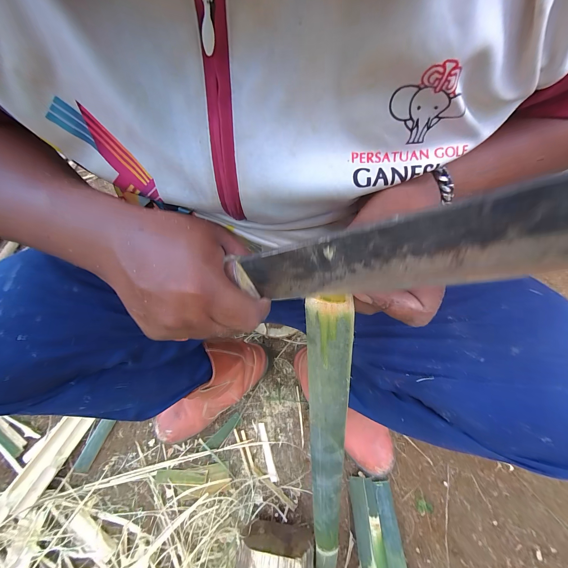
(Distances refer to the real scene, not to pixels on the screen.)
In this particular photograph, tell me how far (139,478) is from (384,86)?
0.776 m

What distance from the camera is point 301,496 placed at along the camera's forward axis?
1.780 ft

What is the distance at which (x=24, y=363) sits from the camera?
25.7 cm

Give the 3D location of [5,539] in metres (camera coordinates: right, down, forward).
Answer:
(-0.580, 0.531, 0.529)

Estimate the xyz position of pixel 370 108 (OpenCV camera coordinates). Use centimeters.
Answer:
(4.8, -9.8, 14.2)

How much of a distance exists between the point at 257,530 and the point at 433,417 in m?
0.433

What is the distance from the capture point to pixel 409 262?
13.1 cm

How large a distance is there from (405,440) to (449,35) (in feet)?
2.246

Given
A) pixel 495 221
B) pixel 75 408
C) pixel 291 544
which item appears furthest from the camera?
pixel 291 544

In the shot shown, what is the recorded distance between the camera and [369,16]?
0.373 ft

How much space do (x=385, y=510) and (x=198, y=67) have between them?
0.728m

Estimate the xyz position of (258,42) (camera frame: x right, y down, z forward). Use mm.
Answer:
(-12, -116, 122)

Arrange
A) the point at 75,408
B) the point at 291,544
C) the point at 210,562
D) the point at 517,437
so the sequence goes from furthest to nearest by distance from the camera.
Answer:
the point at 210,562, the point at 291,544, the point at 75,408, the point at 517,437

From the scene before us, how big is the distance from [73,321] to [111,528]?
588mm

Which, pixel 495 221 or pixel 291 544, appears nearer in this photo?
pixel 495 221

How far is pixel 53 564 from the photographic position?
0.510 metres

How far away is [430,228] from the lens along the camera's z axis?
118mm

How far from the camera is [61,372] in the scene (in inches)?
10.94

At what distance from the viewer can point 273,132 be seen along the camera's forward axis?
0.146 m

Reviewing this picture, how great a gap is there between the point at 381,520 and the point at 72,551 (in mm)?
632

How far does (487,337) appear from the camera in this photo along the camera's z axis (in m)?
0.229

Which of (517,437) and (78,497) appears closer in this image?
(517,437)

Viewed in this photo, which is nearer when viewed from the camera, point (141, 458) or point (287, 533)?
point (287, 533)
